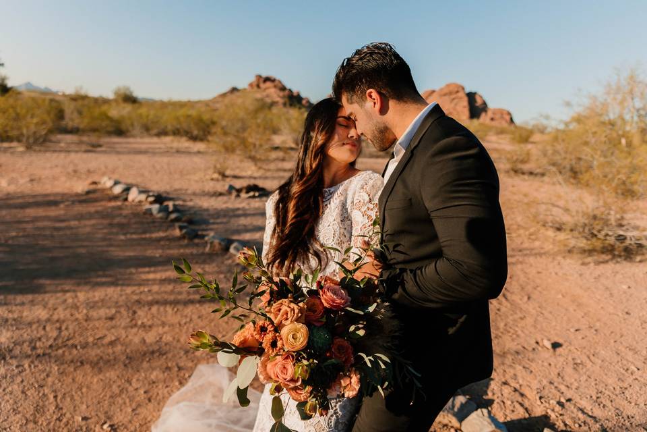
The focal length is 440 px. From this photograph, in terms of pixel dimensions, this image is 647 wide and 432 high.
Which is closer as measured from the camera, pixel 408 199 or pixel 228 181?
pixel 408 199

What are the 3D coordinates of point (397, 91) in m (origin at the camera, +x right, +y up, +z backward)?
(0.27, 0.46, -1.60)

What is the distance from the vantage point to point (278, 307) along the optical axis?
1349 millimetres

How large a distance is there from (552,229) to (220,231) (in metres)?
5.90

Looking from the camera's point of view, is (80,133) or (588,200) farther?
(80,133)

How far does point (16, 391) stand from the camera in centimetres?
342

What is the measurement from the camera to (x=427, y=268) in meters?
1.38

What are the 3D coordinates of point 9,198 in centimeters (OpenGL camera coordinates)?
(-625, 36, -868)

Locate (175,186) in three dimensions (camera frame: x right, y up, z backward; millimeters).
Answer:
(-3670, 727, -10828)

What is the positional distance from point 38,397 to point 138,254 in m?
3.13

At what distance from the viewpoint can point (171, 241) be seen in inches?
272

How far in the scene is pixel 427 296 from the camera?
4.56 feet

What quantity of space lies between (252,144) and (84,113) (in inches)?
541

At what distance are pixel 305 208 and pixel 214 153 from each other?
42.1 feet

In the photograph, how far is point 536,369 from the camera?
4.03 metres

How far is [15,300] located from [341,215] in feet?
14.9

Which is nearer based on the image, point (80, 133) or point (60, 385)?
point (60, 385)

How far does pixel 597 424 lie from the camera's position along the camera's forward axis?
10.8 feet

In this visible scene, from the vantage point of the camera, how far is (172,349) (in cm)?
414

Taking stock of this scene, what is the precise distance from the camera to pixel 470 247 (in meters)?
1.26

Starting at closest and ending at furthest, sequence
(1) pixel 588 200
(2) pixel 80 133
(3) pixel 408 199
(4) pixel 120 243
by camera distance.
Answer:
(3) pixel 408 199
(4) pixel 120 243
(1) pixel 588 200
(2) pixel 80 133

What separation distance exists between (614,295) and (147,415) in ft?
18.7

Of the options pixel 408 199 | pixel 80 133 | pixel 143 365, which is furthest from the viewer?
pixel 80 133
